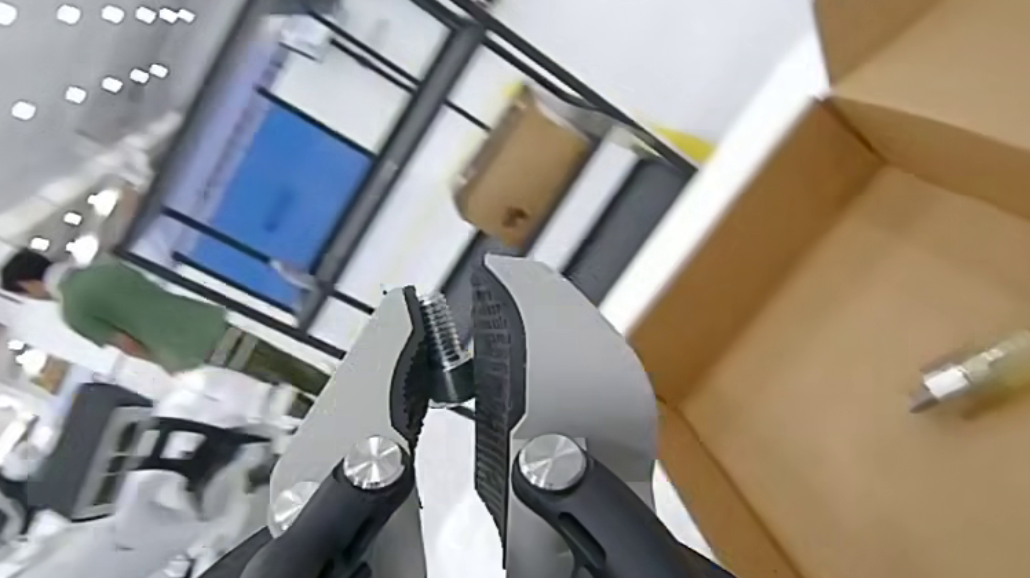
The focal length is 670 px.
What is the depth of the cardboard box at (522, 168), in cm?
130.0
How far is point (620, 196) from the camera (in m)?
1.35
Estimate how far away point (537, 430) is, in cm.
9.3
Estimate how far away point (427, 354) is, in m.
0.12
